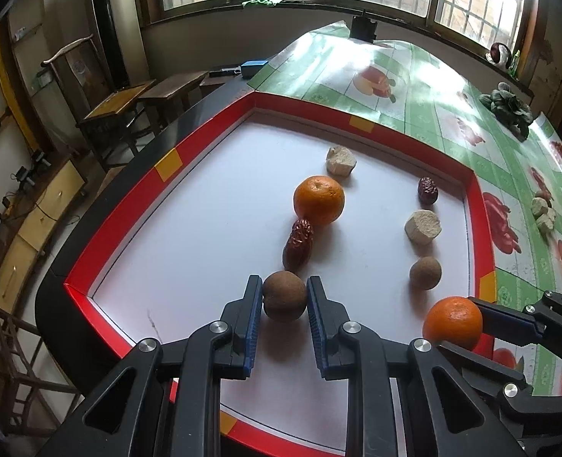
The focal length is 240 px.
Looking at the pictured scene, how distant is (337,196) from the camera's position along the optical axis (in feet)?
0.478

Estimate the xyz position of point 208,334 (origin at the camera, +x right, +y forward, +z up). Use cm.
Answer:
(-2.6, 7.5, -3.8)

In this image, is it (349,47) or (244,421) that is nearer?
(244,421)

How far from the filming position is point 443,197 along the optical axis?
191mm

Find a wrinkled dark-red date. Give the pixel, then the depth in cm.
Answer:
[298, 244], 13.3 cm

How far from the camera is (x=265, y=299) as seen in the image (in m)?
0.113

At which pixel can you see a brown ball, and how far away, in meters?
[285, 299], 0.109 meters

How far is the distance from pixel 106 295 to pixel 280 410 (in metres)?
0.136

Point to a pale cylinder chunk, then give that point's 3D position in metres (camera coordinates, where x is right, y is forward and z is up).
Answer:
[422,227], at (0.104, 0.150, 0.001)

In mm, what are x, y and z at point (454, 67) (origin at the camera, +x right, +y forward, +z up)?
(976, 817, 909)

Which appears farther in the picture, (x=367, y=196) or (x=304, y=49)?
(x=304, y=49)

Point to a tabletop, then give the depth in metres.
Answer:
(420, 78), 0.347 metres

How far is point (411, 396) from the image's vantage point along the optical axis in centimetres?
5.2

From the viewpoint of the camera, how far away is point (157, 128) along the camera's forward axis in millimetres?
1211

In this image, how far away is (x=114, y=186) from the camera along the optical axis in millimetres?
198

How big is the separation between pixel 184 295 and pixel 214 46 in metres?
1.671

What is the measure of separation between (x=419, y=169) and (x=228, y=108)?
0.208 metres

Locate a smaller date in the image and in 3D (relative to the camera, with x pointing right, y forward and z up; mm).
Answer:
(427, 190), at (128, 175, 33)

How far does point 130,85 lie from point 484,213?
190.4cm

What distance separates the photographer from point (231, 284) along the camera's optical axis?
14.0cm

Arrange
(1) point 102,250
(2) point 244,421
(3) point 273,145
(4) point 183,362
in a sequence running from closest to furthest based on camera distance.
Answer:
(4) point 183,362
(2) point 244,421
(1) point 102,250
(3) point 273,145

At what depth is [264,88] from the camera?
27.8cm

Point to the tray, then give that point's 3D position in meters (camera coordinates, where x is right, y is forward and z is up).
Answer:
(126, 215), at (-0.114, 0.146, 0.009)
